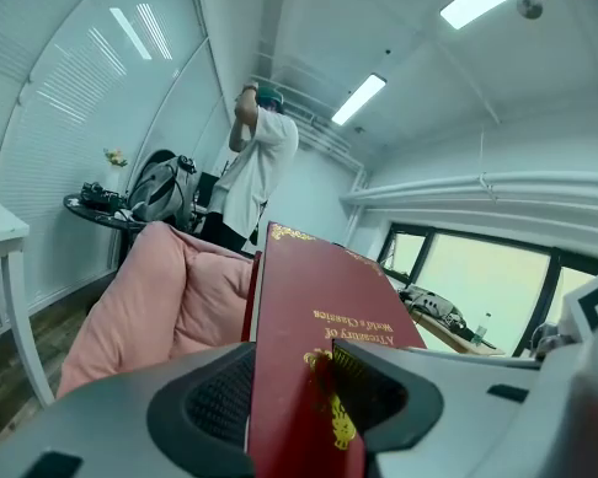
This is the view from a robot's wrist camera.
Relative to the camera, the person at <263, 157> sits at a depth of 0.90 metres.
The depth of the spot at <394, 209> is 2.91 metres.
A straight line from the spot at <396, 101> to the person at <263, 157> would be 2.54 metres long.
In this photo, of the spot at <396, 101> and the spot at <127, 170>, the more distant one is the spot at <396, 101>.
